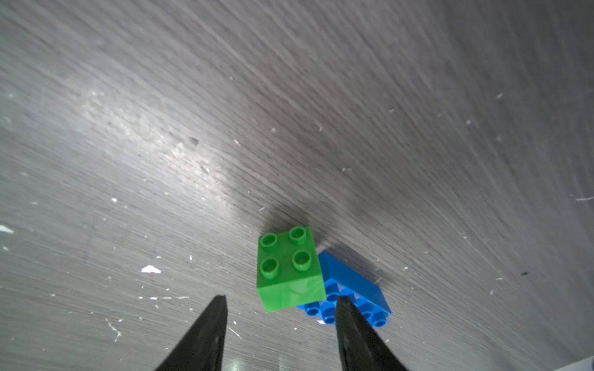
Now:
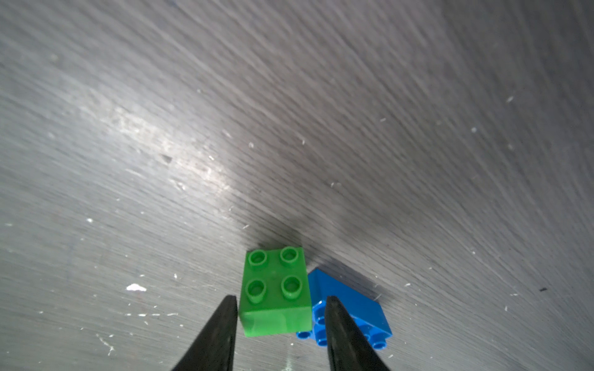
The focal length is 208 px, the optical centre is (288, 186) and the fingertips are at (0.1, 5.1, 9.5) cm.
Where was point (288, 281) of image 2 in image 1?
[298, 256]
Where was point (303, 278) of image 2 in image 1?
[312, 252]
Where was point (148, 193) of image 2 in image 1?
[173, 174]
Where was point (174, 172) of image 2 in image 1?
[200, 154]
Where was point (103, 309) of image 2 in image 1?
[116, 292]
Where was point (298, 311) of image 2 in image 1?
[309, 281]
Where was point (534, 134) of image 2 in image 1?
[518, 127]
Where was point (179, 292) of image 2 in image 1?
[192, 274]
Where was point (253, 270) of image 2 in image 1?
[266, 251]
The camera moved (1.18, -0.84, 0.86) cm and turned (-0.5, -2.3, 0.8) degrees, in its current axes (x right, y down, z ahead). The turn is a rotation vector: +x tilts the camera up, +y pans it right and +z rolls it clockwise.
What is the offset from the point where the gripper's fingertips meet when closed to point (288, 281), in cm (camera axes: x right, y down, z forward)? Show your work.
Same point in image 1: (298, 256)
Lens distortion: small
With the camera's turn undone = (298, 256) rotated by (0.5, 2.3, -0.8) degrees = (307, 254)
Parallax in y = 254 - 281 = -27 px
Pixels from centre = 254 - 186 = 68 px
Depth = (focal length × move down - pixels from centre × move ahead) / parallax = (208 × (-0.84) - 68 × 0.86) / (-27) = (-174.72 - 58.48) / (-27) = -233.2 / (-27) = 8.6 cm
Right of the camera ≈ 0.0 cm
Down from the camera ≈ 3.7 cm
Offset = (right, down, depth) - fingertips = (0.0, 3.7, 8.6) - (0.1, 5.1, 9.5) = (-0.1, -1.4, -0.9) cm
Between the fingers? maybe
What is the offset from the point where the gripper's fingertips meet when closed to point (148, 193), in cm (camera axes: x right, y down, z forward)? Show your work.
Same point in image 1: (173, 174)
Lens distortion: small
With the camera's turn undone = (173, 174) rotated by (0.5, 2.3, -0.8) degrees = (183, 174)
Parallax in x = 183 - 148 = 35 px
Pixels from centre = 183 - 288 = -105 px
Depth = (focal length × move right - pixels from centre × move ahead) / parallax = (208 × 1.18 - (-105) × 0.86) / 35 = (245.44 - (-90.3)) / 35 = 335.74 / 35 = 9.6 cm
Right of the camera = (x - centre x) × depth / focal length = (148 - 288) × 9.6 / 208 = -6.5 cm
Down from the camera = (y - centre y) × depth / focal length = (193 - 186) × 9.6 / 208 = 0.3 cm
Offset = (right, down, depth) - fingertips = (-6.5, 0.3, 9.6) - (0.1, 5.1, 9.5) = (-6.6, -4.8, 0.1) cm
Between the fingers? no
